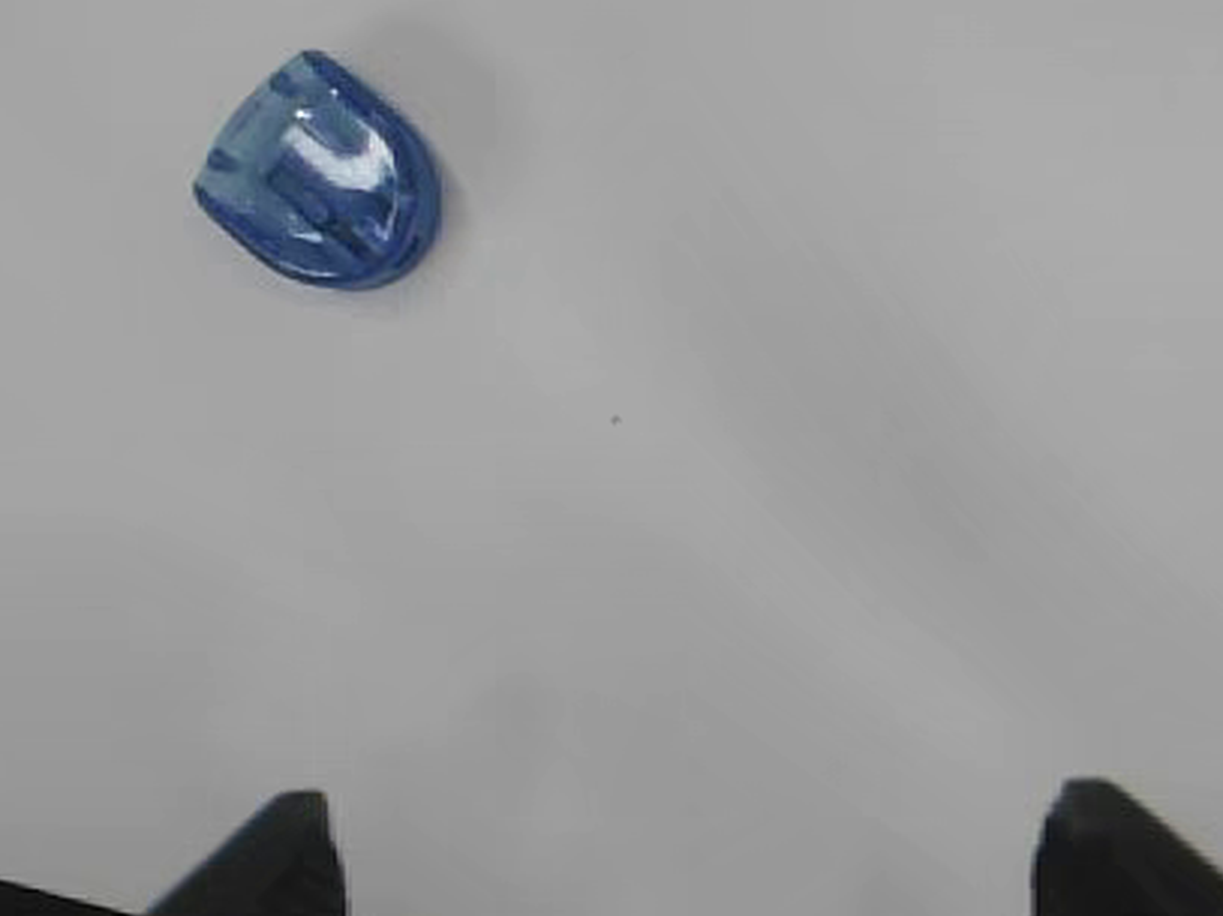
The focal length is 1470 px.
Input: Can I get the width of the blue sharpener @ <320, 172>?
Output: 4.2 cm
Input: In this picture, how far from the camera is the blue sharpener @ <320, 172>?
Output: 26.7 cm
